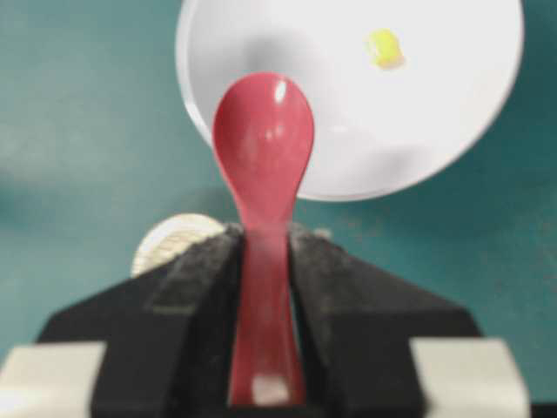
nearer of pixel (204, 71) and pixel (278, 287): pixel (278, 287)
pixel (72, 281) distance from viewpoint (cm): 33.6
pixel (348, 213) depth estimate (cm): 31.3
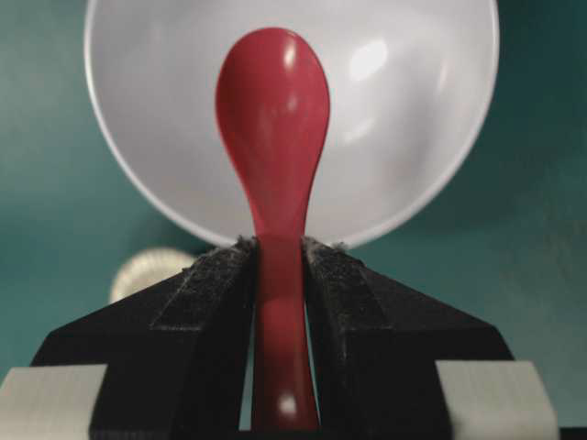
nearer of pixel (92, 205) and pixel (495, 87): pixel (495, 87)
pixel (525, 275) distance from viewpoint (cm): 28.4
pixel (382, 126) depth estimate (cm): 26.1
